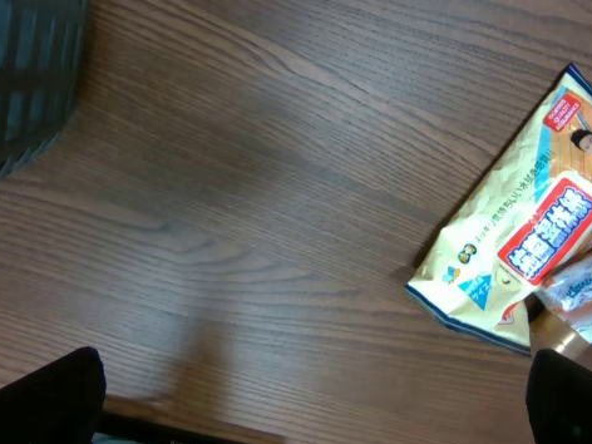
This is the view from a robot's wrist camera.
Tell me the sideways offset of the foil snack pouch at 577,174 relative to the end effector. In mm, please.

right: 217 millimetres

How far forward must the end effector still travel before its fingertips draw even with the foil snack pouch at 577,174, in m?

0.244 metres

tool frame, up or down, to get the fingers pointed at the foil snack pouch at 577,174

down

